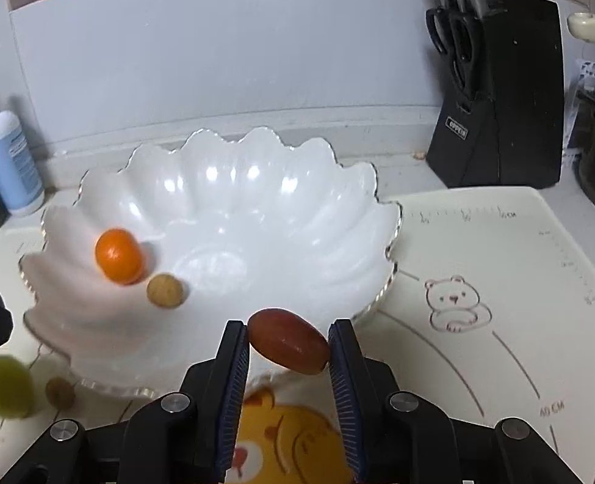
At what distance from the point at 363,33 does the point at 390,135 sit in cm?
13.4

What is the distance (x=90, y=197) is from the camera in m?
0.310

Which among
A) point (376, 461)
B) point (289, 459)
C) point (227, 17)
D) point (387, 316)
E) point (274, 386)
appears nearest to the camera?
point (376, 461)

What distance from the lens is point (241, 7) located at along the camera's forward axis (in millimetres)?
343

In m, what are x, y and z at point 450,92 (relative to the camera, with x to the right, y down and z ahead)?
(0.178, -0.171, 0.387)

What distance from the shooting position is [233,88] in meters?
0.405

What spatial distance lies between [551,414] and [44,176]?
596 mm

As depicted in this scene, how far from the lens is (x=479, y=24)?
27.0cm

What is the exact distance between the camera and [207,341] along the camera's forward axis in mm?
255

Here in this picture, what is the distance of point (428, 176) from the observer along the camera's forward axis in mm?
428

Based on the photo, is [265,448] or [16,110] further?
[16,110]

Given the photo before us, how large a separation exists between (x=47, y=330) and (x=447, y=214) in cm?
36.8

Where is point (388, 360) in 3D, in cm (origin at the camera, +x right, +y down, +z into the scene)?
(6.3, 8.3, 24.8)

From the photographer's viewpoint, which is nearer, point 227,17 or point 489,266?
point 489,266

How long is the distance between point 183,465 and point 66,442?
2.5cm

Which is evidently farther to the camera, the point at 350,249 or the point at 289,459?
the point at 350,249

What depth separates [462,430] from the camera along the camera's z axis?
2.72 inches

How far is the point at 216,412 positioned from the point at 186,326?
20.2 centimetres

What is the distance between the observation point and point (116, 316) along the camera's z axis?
263 millimetres

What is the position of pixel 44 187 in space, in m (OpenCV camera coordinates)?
(-0.342, -0.071, 0.424)

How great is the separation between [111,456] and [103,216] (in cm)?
30.2

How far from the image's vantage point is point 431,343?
256 mm

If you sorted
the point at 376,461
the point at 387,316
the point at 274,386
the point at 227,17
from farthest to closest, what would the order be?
the point at 227,17 → the point at 387,316 → the point at 274,386 → the point at 376,461
